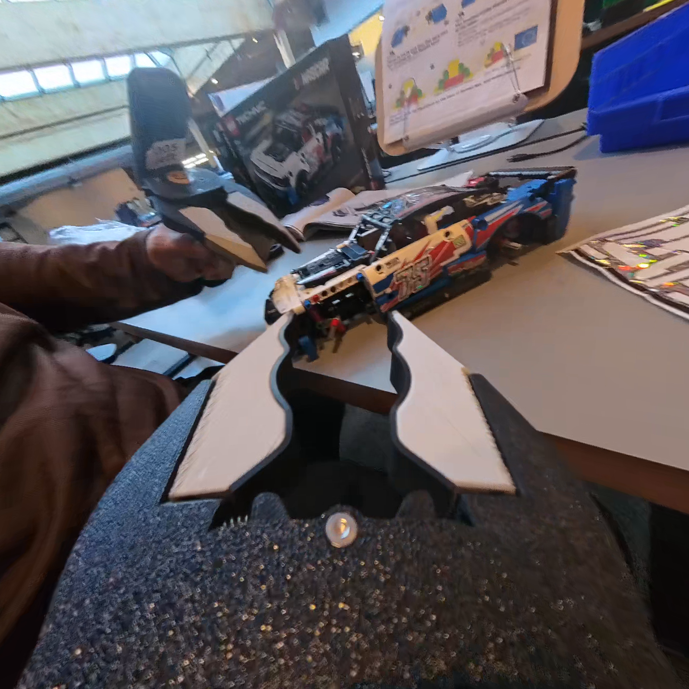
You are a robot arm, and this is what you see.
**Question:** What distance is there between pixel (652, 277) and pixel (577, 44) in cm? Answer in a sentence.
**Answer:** Taking depth into account, pixel (652, 277) and pixel (577, 44) are 49.6 centimeters apart.

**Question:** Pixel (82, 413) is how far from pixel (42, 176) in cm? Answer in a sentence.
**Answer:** A string stretched from pixel (42, 176) to pixel (82, 413) would measure 685.1 centimeters.

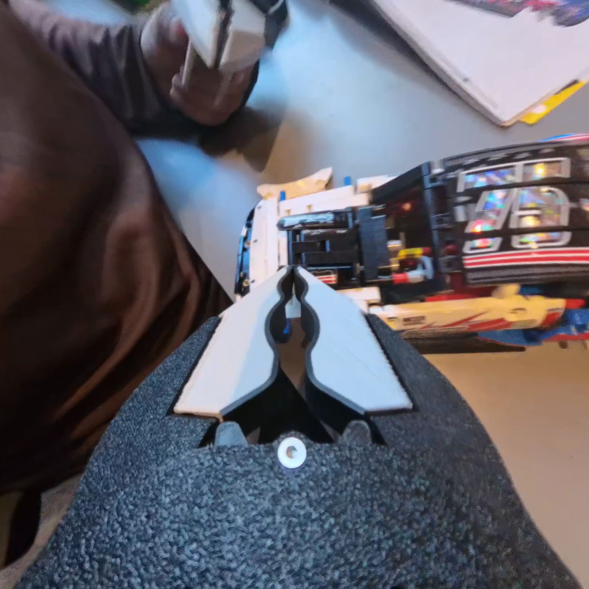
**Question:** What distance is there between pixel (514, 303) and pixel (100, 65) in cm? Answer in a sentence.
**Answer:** Taking depth into account, pixel (514, 303) and pixel (100, 65) are 41.9 centimeters apart.

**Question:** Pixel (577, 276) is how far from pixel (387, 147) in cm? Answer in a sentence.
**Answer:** A string stretched from pixel (387, 147) to pixel (577, 276) would measure 17.4 centimeters.

